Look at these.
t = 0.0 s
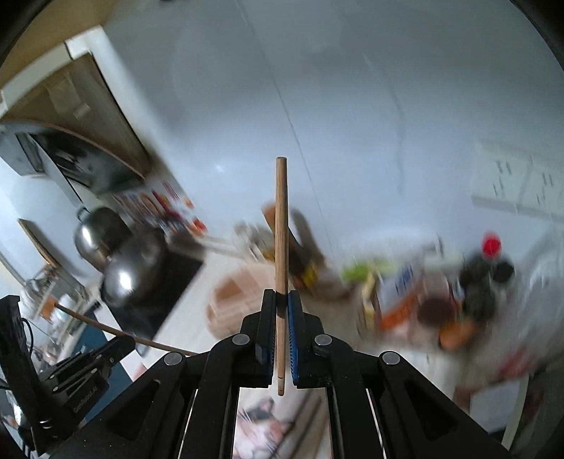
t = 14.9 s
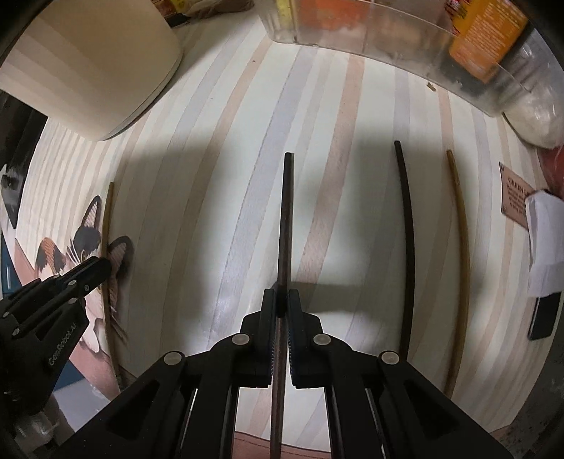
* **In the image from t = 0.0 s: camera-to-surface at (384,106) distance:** 212 mm.
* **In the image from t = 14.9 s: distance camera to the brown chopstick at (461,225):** 142 mm.
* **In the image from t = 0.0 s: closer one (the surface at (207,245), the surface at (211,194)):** The surface at (211,194).
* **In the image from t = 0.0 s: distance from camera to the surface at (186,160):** 463 mm.
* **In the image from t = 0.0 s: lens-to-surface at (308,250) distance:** 487 mm.
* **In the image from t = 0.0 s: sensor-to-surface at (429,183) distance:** 255 mm.
